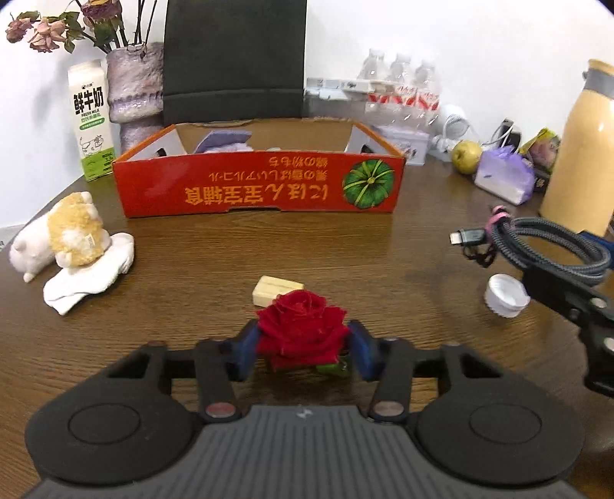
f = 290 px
**How far does the camera sit from the spot at (518, 332)? I need it in cm. Format: JSON**
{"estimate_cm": 17.7}

**Is distance camera to the table near (191, 249) smaller than 10 centimetres? Format: JSON**
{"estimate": false}

**Where along the depth axis is the milk carton near (91, 123), counting from the camera? I need it in cm. Format: JSON**
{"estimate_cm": 36.6}

